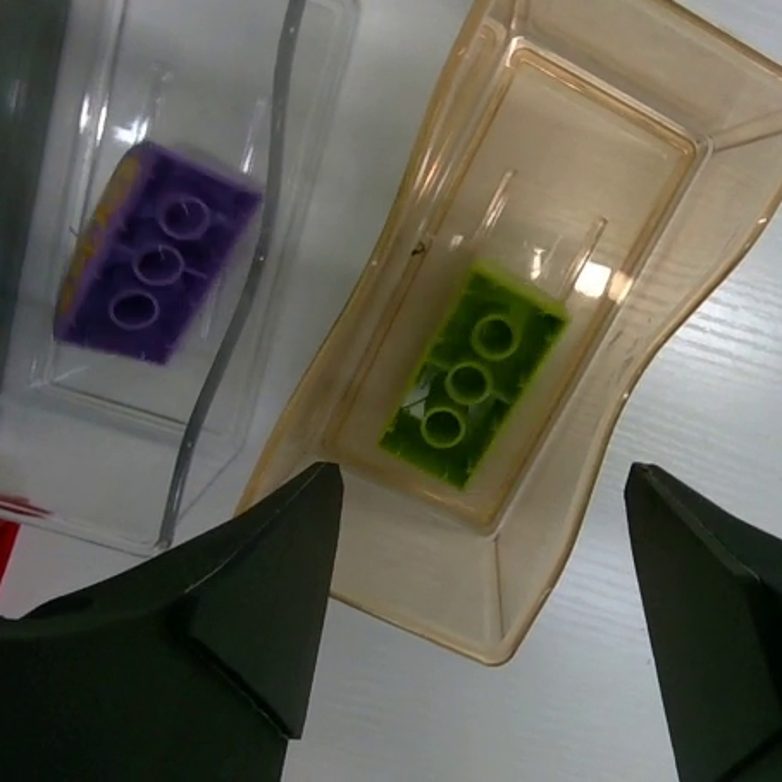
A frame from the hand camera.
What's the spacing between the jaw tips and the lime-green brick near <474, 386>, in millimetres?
Around 55 millimetres, I'd say.
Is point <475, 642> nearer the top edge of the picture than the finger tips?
No.
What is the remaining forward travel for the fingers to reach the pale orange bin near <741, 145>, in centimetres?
Roughly 7.7 centimetres.
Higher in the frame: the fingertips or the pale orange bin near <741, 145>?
In the frame, the pale orange bin near <741, 145> appears higher than the fingertips.
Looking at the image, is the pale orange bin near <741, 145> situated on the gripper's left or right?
Looks like right.
